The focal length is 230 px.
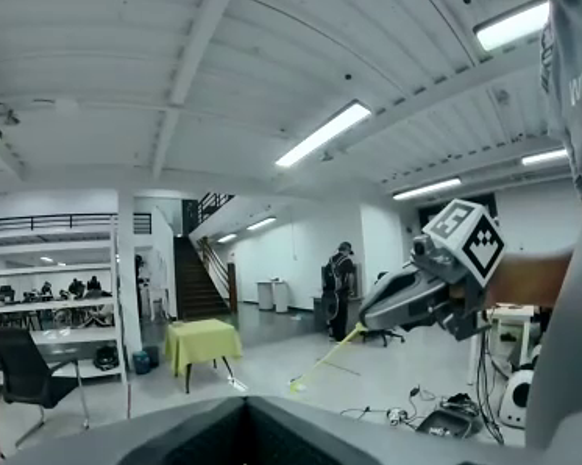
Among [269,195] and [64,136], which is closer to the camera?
[64,136]

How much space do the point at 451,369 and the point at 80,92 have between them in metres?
4.425

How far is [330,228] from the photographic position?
4502mm

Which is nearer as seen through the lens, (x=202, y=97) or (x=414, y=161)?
(x=202, y=97)

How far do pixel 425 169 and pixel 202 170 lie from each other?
3587 millimetres

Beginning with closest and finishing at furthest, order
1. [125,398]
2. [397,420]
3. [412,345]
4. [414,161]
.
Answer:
[397,420]
[125,398]
[412,345]
[414,161]

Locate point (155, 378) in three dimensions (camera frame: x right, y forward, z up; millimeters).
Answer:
(-1495, 2017, -1614)

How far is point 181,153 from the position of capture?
2.760 m

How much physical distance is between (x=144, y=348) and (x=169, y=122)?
8.823ft

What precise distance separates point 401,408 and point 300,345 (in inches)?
78.00

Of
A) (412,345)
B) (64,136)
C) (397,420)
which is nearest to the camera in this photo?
(397,420)

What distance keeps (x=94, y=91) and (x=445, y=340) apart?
5.074 meters

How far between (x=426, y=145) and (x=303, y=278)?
10.540ft

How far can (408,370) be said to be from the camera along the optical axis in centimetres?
224.5

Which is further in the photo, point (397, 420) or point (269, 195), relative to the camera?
point (269, 195)

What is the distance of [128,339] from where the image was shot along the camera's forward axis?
2.277 m

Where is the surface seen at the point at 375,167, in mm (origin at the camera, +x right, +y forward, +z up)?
(1344, 3841, 1047)

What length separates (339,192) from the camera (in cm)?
437.6

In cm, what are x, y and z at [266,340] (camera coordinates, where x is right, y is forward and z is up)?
(-36.3, 352.0, -174.1)

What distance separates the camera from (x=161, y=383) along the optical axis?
192.1 cm

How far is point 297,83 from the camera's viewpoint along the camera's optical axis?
1970mm

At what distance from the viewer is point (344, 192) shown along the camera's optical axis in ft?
14.089

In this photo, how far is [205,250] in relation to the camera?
448.3 cm
